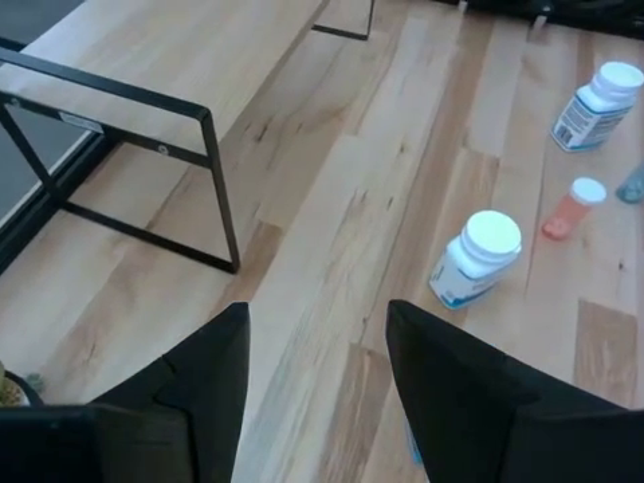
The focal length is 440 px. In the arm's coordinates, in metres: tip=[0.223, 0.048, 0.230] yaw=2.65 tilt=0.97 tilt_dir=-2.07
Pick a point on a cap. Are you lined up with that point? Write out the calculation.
Cap: at (588, 192)
Going straight down, the gripper lands at: (291, 471)
Offset right in the image ~ 0.253 m
Offset up in the image ~ 0.200 m
Image right, in the arm's axes = (cos(yaw), sin(yaw)) = (cos(2.65), sin(2.65)) = (-0.882, 0.472)
Image up, in the arm's axes = (-sin(yaw), cos(yaw)) = (-0.472, -0.882)
Move = offset right * image right + offset up * image up = 0.253 * (-0.882, 0.472) + 0.200 * (-0.472, -0.882) = (-0.318, -0.057) m
Goal = tip + move = (0.223, 0.048) + (-0.318, -0.057) = (-0.095, -0.009) m
Distance to move = sqrt((-0.318)**2 + (-0.057)**2) = 0.323 m
Lined up (within 0.02 m)? 0.323 >= 0.02, so no
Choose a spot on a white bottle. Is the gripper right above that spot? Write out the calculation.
White bottle: at (483, 250)
Going straight down, the gripper lands at: (291, 471)
Offset right in the image ~ 0.138 m
Offset up in the image ~ 0.130 m
Image right, in the arm's axes = (cos(yaw), sin(yaw)) = (cos(2.65), sin(2.65)) = (-0.882, 0.472)
Image up, in the arm's axes = (-sin(yaw), cos(yaw)) = (-0.472, -0.882)
Move = offset right * image right + offset up * image up = 0.138 * (-0.882, 0.472) + 0.130 * (-0.472, -0.882) = (-0.183, -0.050) m
Goal = tip + move = (0.223, 0.048) + (-0.183, -0.050) = (0.040, -0.002) m
Distance to move = sqrt((-0.183)**2 + (-0.050)**2) = 0.190 m
Lined up (within 0.02 m)? 0.190 >= 0.02, so no
